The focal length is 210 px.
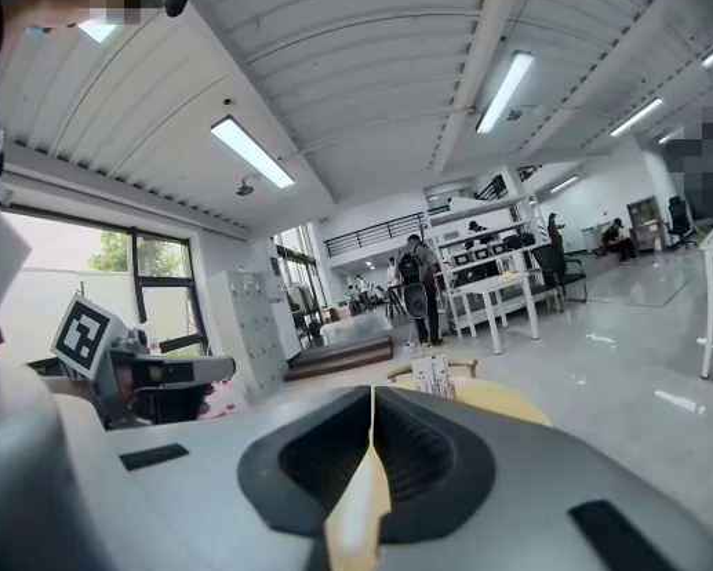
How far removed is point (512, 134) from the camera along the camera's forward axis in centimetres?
250.5

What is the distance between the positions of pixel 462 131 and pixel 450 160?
85.9 cm

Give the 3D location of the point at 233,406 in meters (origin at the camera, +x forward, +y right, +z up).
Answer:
(2.065, -1.449, -1.396)

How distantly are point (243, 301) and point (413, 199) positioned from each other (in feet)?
13.133

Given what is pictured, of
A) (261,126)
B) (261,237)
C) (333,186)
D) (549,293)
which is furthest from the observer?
(261,237)

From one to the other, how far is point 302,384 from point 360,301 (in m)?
2.344

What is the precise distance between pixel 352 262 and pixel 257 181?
8.709 feet

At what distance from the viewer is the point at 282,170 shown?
2.069 meters

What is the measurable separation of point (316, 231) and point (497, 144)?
163.37 inches

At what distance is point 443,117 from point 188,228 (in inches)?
154.06

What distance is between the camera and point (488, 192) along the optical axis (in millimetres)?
4507

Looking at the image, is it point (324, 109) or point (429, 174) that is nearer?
point (324, 109)

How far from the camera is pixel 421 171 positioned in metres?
3.452

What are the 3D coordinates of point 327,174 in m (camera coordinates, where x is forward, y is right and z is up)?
(2.998, -0.464, 1.712)

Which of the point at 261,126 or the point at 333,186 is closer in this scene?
the point at 261,126

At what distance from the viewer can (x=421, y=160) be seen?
10.337 feet

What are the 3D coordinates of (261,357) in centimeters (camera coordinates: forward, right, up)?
(294.9, -145.3, -109.2)

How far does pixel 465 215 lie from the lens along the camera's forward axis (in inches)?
123.50

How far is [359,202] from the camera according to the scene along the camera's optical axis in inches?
144.21

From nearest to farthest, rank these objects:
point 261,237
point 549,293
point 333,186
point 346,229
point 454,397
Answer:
point 454,397 < point 549,293 < point 333,186 < point 261,237 < point 346,229

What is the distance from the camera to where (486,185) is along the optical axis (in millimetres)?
4449

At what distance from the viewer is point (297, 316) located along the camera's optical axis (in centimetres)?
450.3
